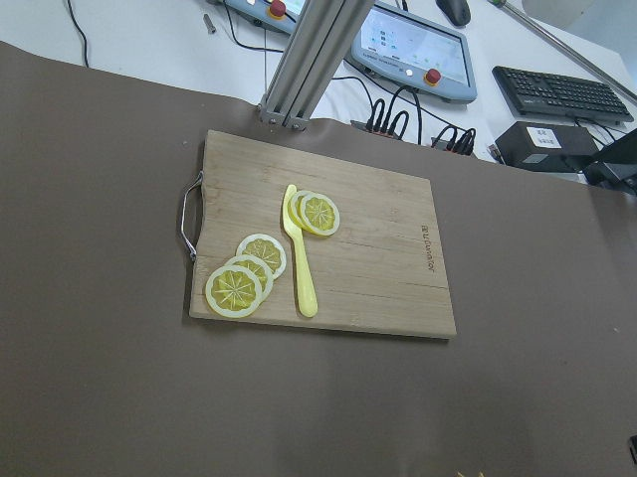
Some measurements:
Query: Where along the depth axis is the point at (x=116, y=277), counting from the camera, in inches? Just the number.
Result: 18.5
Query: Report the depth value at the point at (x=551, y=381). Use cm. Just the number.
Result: 63.6
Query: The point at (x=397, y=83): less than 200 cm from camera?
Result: yes
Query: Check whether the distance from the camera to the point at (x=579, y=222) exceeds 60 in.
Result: no
